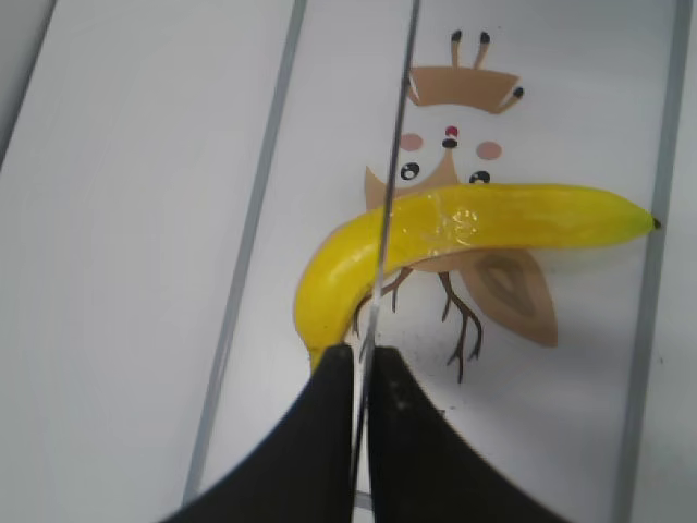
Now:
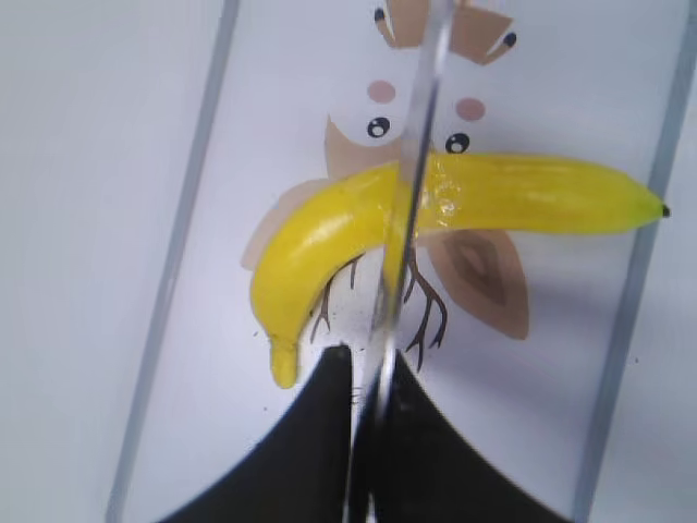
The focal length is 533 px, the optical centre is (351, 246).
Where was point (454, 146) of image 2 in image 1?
[477, 181]
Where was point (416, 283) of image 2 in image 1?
[452, 303]
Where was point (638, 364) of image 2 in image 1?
[662, 366]
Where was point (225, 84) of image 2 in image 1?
[280, 145]
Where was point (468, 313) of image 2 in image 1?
[501, 326]
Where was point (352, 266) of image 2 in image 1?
[393, 291]
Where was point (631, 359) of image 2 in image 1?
[655, 361]
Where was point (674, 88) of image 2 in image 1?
[664, 122]
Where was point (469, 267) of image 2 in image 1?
[499, 285]
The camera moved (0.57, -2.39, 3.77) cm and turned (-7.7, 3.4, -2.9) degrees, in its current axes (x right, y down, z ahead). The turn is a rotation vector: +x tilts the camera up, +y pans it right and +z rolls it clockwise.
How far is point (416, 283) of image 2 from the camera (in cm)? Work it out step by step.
Match in image 1: (452, 303)
Lens distortion: small
Without the rotation = (452, 303) rotated by (7.7, -3.4, 2.9) degrees = (418, 235)
Shift in y = 235 - 283 = -48 px
Pixels from centre = 235 - 246 = -11 px
Depth = (focal length × move down - pixels from centre × move ahead) / shift = (533 × (-2.39) - (-11) × 3.77) / (-48) = (-1273.87 - (-41.47)) / (-48) = -1232.4 / (-48) = 25.7 cm
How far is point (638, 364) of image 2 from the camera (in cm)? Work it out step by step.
Match in image 1: (662, 366)
Lens distortion: small
Without the rotation = (662, 366) rotated by (7.7, -3.4, 2.9) degrees = (610, 304)
Shift in y = 304 - 364 = -60 px
Pixels from centre = 304 - 246 = 58 px
Depth = (focal length × move down - pixels from centre × move ahead) / shift = (533 × (-2.39) - 58 × 3.77) / (-60) = (-1273.87 - 218.66) / (-60) = -1492.53 / (-60) = 24.9 cm
